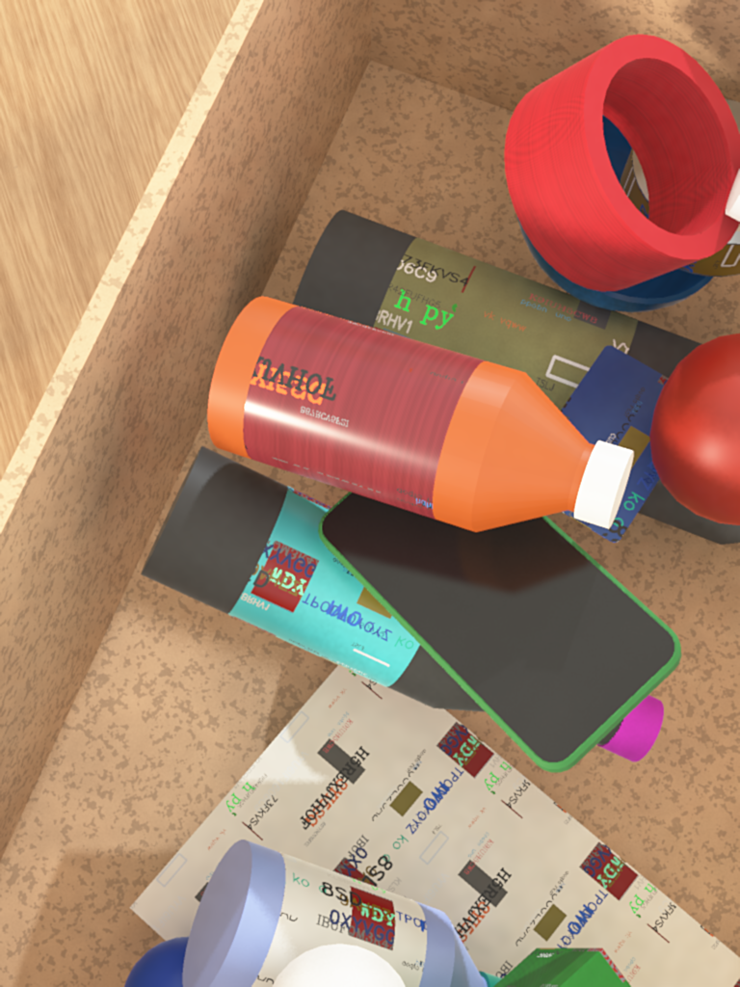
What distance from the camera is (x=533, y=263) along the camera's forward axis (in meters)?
0.773

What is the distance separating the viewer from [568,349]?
2.180 feet

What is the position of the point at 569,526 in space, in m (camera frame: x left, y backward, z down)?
(-0.102, -0.732, 0.017)

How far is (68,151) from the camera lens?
2.590 feet

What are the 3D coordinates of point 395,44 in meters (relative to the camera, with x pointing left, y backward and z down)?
(-0.014, -0.783, -0.246)

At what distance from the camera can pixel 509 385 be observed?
519 mm

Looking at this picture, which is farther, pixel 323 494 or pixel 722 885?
pixel 323 494

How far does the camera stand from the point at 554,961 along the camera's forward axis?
56.6cm

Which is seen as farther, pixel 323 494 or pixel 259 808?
pixel 323 494

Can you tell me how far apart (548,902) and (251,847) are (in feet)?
0.521

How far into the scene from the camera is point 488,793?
673 millimetres

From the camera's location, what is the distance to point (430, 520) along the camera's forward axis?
1.869ft

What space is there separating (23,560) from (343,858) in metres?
0.224

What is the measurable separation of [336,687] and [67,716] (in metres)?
0.134

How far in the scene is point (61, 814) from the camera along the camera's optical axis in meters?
0.686

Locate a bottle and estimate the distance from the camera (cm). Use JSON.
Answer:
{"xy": [404, 422], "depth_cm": 51.7}

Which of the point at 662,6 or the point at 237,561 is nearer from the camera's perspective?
the point at 237,561

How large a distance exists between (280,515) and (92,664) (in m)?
0.176
